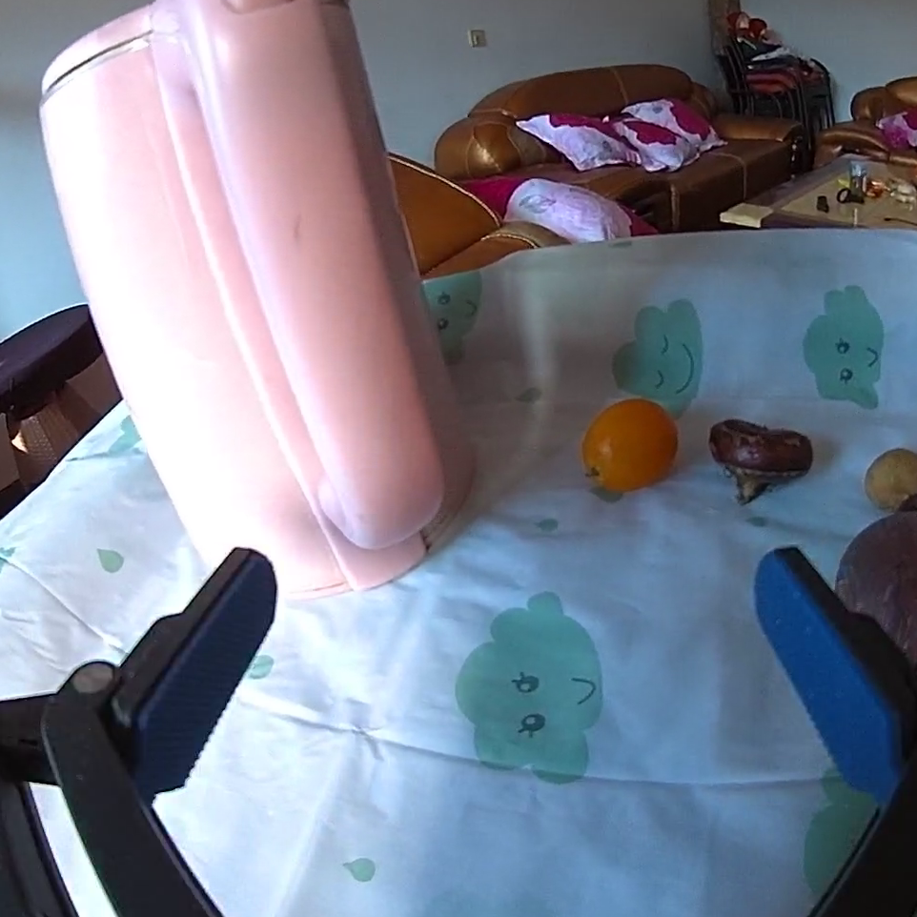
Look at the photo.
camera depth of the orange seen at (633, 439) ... 225 millimeters
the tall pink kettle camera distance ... 96 millimeters
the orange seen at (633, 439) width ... 40 millimeters
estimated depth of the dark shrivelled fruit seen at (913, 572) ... 121 millimeters
